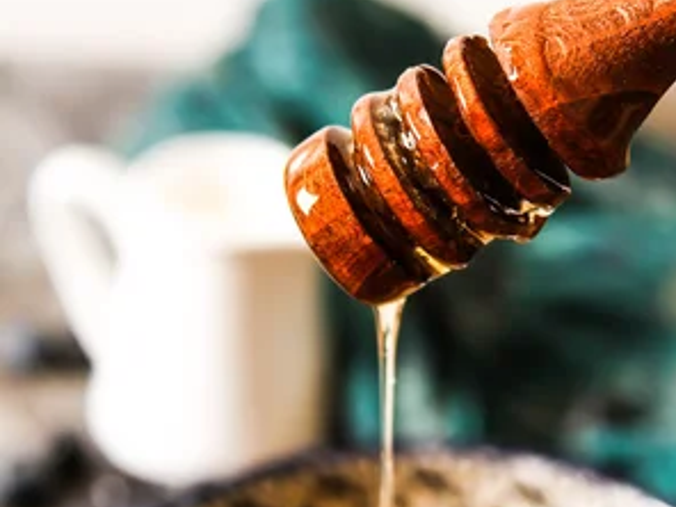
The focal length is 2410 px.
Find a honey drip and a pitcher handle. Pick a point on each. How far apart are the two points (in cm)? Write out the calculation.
Honey drip: at (387, 451), depth ≈ 46.8 cm
Pitcher handle: at (78, 231), depth ≈ 60.0 cm
Offset in the image plane ≈ 9.2 cm
Depth offset = 60.0 − 46.8 = 13.2 cm
Total distance = √(offset in the image plane² + depth offset²) = √(9.2² + 13.2²) = 16.1 cm
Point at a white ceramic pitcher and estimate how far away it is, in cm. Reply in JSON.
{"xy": [186, 302], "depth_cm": 56.0}
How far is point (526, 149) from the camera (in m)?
0.373
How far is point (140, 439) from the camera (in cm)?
57.3
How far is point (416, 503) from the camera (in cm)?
50.5
